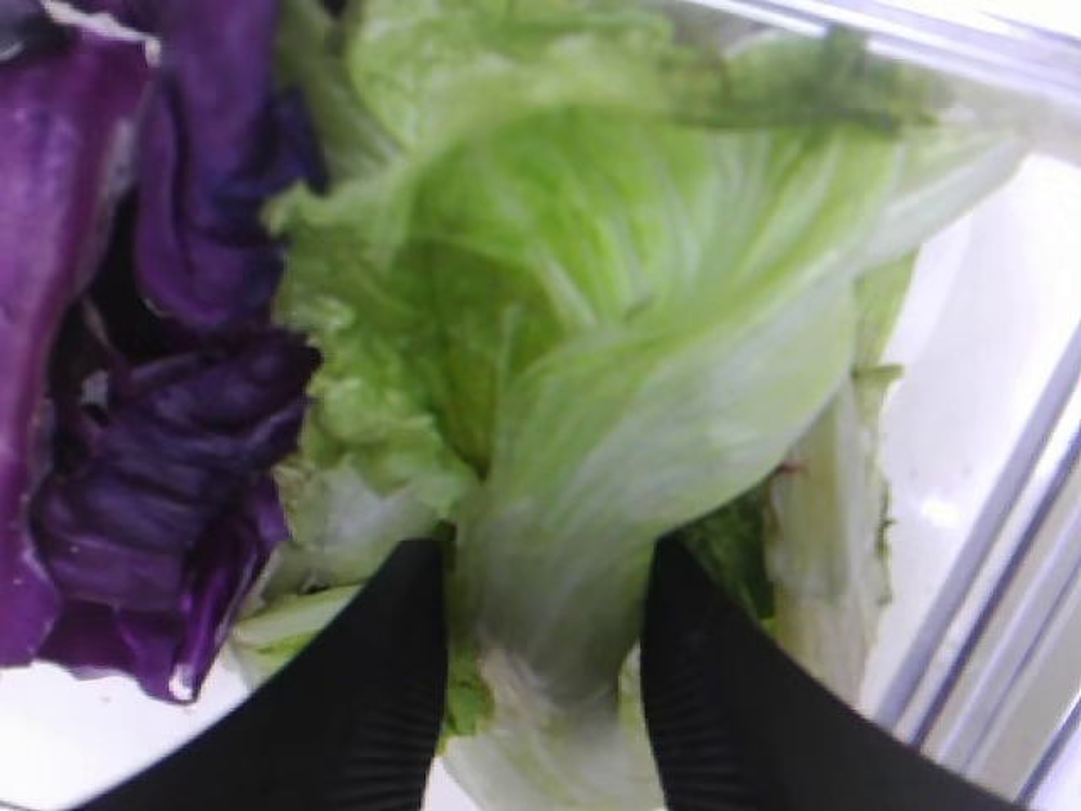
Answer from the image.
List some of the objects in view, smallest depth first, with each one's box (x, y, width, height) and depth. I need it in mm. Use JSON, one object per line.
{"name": "purple cabbage", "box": [0, 35, 147, 629], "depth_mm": 104}
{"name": "purple cabbage", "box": [0, 0, 324, 701], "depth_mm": 119}
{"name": "clear plastic container", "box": [0, 0, 1081, 811], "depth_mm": 154}

